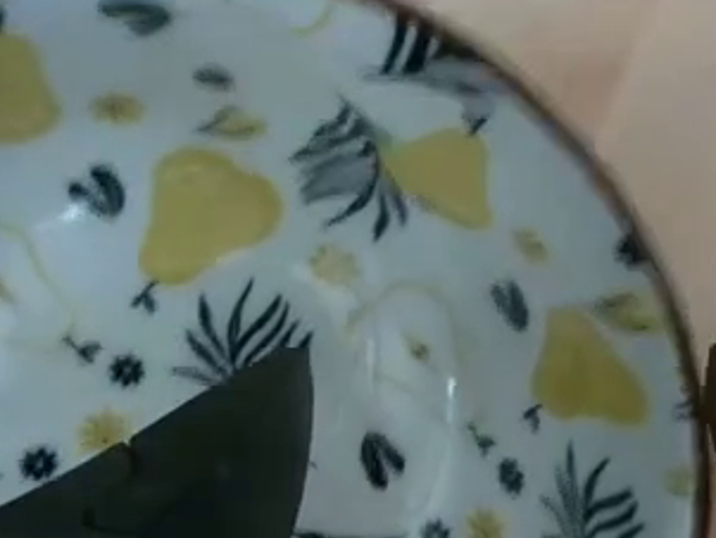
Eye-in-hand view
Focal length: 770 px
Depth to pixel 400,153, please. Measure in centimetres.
9.8

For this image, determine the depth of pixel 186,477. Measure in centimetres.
7.0

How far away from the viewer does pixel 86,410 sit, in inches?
5.1

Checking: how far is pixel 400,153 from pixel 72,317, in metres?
0.060

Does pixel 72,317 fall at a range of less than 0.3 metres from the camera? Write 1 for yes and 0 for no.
1

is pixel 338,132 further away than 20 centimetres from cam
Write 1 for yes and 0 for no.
0

